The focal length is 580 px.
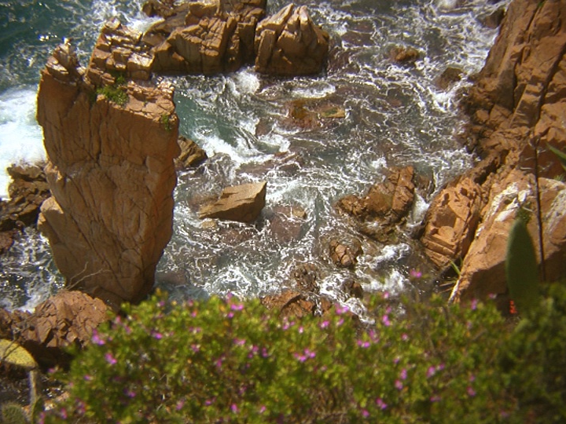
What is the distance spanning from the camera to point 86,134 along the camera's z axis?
1294cm

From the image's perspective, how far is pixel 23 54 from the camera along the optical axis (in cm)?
2387

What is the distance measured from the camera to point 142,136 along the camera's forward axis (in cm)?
1256

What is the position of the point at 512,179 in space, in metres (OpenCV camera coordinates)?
(5.77, -0.82, 14.81)

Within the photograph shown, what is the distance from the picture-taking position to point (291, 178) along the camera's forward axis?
64.5ft

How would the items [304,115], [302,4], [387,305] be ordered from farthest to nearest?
1. [302,4]
2. [304,115]
3. [387,305]

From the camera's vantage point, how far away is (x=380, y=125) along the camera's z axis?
21.4 m

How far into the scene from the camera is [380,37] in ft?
82.8

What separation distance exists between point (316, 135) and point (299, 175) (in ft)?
7.04

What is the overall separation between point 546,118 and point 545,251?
601cm

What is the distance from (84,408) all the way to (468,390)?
5.25 meters

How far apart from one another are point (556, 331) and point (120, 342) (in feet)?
18.8

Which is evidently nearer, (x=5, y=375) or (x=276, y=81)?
(x=5, y=375)

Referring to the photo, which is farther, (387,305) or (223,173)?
(223,173)

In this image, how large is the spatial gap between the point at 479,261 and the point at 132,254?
27.2 feet

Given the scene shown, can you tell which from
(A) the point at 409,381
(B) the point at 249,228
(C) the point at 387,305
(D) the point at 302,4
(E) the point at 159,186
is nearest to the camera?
(A) the point at 409,381

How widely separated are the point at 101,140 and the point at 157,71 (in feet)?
38.0

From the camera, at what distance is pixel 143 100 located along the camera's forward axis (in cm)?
1243

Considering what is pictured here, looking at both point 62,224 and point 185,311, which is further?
point 62,224

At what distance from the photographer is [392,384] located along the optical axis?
7.60 m

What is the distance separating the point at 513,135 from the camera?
18.1 meters

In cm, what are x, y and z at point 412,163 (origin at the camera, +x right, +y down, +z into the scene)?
(433, -162, 1963)

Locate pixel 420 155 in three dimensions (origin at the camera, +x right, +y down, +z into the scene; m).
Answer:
(4.66, -1.91, 19.93)
